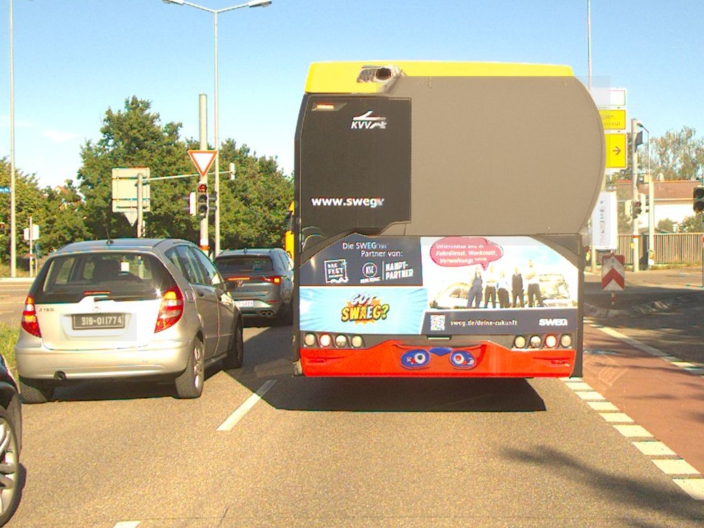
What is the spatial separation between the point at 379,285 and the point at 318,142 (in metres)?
1.28

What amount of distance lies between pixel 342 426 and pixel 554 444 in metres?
1.85

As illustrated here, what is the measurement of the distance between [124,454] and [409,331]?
8.21ft

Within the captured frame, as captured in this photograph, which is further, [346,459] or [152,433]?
[152,433]

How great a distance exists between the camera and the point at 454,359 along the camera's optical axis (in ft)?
30.0

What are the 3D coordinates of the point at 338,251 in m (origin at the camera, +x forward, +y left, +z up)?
(9.10, 0.11, 0.10)

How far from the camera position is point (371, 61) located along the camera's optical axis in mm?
9129

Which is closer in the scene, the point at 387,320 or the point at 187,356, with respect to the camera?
the point at 387,320

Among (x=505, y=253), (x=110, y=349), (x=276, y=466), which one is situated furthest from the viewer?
(x=110, y=349)

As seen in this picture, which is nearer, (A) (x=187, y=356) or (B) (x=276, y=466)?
(B) (x=276, y=466)

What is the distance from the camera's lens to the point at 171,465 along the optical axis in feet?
24.9

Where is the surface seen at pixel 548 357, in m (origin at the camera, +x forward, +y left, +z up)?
(9.03, -1.69, -0.77)

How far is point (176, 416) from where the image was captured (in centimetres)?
974

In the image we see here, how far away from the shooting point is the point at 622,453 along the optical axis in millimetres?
7741

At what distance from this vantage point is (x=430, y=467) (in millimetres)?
9036

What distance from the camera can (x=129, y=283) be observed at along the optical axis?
10710 millimetres

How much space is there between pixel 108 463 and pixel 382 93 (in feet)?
11.8

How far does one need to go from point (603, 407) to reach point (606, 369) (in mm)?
3066

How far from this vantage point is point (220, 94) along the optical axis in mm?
33214

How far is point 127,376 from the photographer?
10.5 meters

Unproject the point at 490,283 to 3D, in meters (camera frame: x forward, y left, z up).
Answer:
(8.96, -1.18, -0.16)

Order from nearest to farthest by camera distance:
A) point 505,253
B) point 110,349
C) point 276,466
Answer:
point 276,466 → point 505,253 → point 110,349

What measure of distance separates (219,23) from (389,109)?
2551cm
